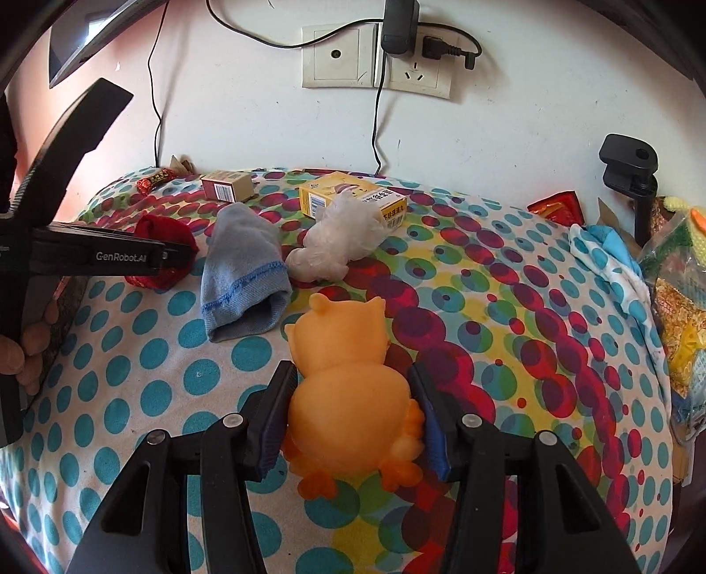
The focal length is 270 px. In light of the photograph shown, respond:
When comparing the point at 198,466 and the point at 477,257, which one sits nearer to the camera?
the point at 198,466

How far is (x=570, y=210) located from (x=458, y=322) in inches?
10.48

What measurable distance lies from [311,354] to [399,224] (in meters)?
0.171

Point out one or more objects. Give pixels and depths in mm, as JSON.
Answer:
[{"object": "orange rubber animal toy", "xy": [348, 379], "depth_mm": 87}]

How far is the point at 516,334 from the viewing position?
160mm

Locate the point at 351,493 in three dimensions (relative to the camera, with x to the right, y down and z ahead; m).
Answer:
(0.000, 0.087, 0.100)

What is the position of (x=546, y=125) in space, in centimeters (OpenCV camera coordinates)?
(22.8, -20.5, 20.6)

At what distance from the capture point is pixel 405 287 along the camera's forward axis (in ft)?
0.618

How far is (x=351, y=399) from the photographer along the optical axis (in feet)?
0.270

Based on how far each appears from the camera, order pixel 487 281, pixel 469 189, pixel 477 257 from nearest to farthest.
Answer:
pixel 487 281, pixel 477 257, pixel 469 189

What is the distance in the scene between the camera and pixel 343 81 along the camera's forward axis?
0.230 metres

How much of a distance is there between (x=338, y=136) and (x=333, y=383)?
0.305 metres

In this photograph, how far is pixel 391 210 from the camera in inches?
8.35

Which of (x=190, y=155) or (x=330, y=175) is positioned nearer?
(x=330, y=175)

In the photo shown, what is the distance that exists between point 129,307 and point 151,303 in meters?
0.024

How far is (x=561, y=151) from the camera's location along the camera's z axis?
0.220 m

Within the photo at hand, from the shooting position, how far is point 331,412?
0.081 metres

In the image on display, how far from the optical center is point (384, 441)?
7.8cm
